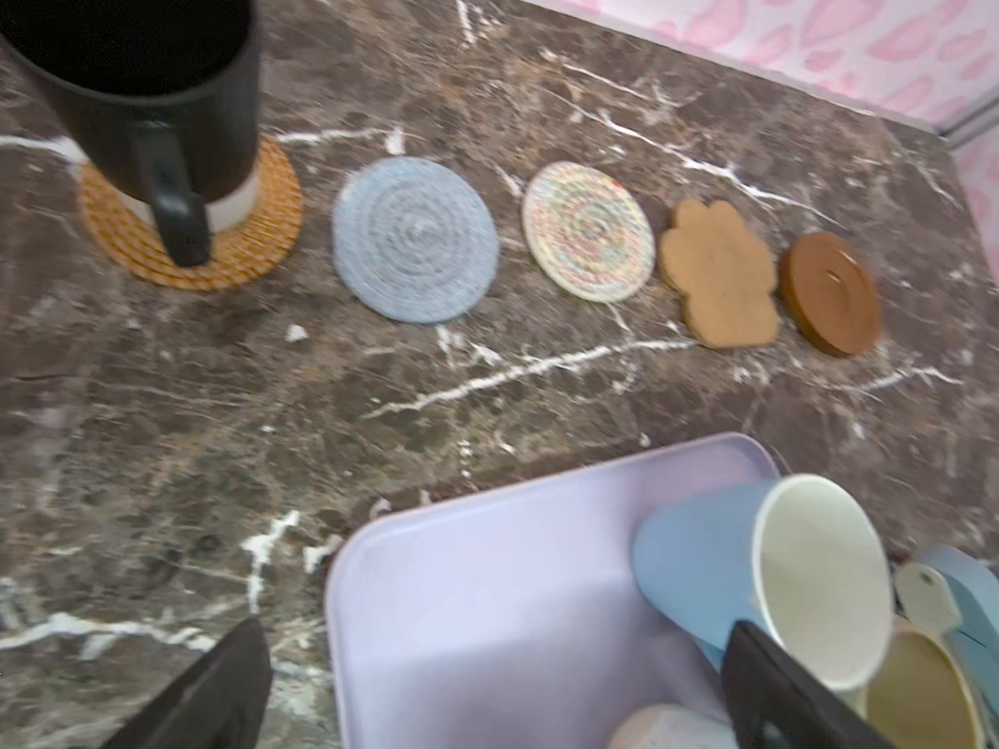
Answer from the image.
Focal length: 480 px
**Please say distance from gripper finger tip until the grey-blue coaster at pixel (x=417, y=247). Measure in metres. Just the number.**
0.244

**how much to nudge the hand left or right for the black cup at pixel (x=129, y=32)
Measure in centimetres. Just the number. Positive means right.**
-15.8

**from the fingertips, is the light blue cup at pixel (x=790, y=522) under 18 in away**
yes

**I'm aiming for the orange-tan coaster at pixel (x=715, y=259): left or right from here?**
right

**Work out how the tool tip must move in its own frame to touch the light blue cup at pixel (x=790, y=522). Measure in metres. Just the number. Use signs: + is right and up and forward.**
0.159, -0.089, 0.127

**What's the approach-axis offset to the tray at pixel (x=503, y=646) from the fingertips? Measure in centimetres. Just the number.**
10.7

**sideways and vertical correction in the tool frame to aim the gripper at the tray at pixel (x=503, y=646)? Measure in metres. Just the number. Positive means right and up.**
0.008, -0.150

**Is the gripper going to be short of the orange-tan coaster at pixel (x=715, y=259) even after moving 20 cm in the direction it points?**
yes

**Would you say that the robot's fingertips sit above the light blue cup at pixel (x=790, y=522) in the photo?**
no

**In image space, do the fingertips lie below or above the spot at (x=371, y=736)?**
above

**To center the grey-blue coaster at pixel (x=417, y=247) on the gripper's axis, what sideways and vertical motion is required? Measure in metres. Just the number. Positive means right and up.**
-0.043, 0.021

